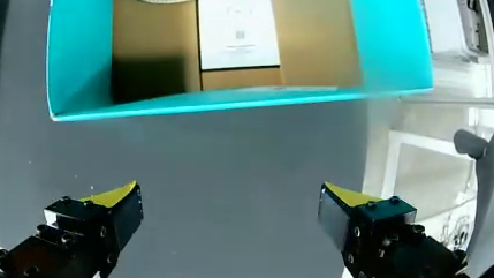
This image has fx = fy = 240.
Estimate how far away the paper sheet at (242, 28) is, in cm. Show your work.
Actual size ≈ 11.0 cm
Edge pixels: (200, 30), (275, 27)
Size in pixels = √((275 - 200)² + (30 - 27)²) = 75 px
Distance from the camera = focal length · actual size / size in pixels = 240 · 11.0 / 75 = 35.2 cm
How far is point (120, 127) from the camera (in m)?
0.35
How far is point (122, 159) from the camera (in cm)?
34.8
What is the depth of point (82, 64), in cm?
25.2
